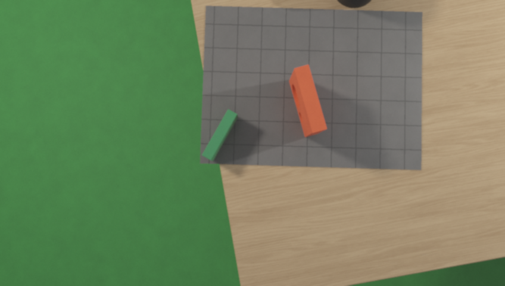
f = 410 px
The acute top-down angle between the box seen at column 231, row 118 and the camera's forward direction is 29°.
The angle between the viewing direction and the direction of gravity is 3°.
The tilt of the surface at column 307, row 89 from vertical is 90°.
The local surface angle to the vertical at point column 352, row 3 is 5°.
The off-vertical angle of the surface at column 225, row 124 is 90°.
